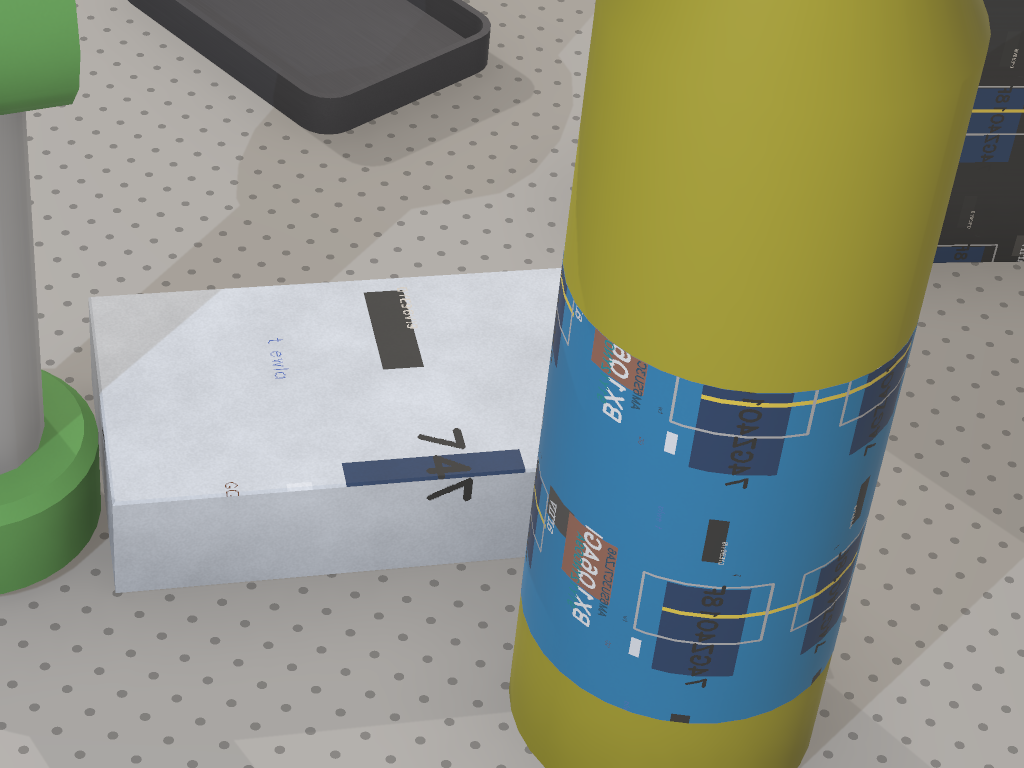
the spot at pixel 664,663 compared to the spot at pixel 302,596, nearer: The spot at pixel 664,663.
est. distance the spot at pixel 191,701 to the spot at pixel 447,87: 32.5 centimeters.
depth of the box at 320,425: 69.2 centimeters.
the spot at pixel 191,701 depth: 65.5 centimeters.
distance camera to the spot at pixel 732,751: 62.3 centimeters.
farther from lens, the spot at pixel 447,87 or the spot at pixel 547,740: The spot at pixel 447,87.
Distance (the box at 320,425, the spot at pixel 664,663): 14.7 centimeters.
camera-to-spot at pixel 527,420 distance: 70.1 centimeters.
